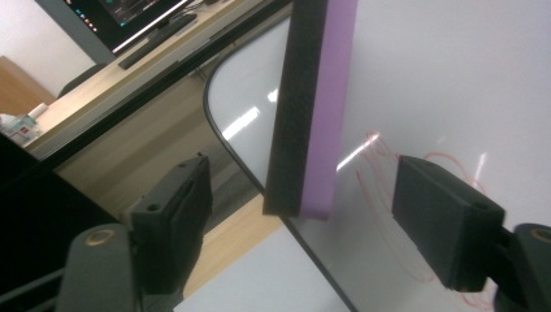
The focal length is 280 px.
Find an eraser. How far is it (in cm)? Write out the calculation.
Location: (312, 103)
Opposite edges: (277, 102), (342, 111)
Span in pixels = sqrt((342 - 277)**2 + (111 - 102)**2) = 66 px
True span ~ 2.6 cm
Depth = focal length * true span / span in pixels = 280 * 2.6 / 66 = 11.0 cm
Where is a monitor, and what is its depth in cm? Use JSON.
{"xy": [129, 13], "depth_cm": 129.0}
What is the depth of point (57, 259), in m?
0.980
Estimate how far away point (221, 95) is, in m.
0.168
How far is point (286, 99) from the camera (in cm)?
11.5
